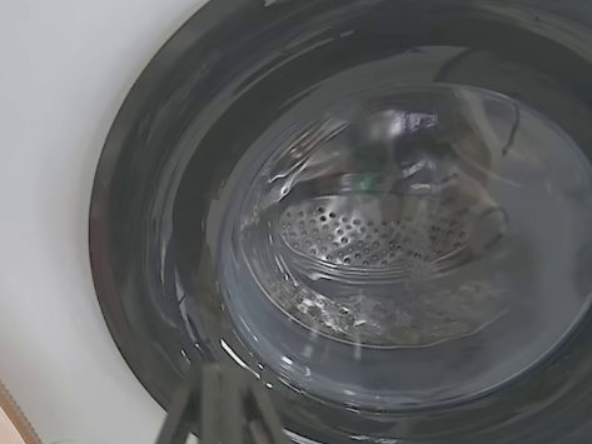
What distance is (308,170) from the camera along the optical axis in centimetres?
54.3

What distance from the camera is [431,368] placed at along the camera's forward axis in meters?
0.611

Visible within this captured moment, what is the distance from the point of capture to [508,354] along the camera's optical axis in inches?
22.61

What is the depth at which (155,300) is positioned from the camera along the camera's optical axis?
53.9 cm

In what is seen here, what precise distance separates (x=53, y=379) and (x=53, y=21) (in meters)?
0.359

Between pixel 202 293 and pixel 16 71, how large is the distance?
235mm

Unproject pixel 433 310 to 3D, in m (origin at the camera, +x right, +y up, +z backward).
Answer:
(0.130, -0.086, -0.601)

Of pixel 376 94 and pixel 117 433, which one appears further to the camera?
pixel 117 433

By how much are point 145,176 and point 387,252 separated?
0.758 feet

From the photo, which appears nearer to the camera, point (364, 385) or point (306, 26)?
point (306, 26)

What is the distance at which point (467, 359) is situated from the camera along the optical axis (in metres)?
0.597

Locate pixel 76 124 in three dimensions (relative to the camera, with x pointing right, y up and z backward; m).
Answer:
(-0.178, 0.079, -0.502)

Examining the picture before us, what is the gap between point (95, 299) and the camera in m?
0.568

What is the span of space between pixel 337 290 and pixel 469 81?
0.228m

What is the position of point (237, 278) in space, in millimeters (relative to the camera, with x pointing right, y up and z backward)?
(-55, -52, -564)

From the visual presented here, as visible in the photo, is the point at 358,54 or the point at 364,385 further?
the point at 364,385

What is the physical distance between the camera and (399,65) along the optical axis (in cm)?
46.2

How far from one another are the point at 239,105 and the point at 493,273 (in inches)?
10.63

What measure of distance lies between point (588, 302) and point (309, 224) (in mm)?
242

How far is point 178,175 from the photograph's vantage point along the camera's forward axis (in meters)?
0.497

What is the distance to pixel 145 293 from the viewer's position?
535 mm
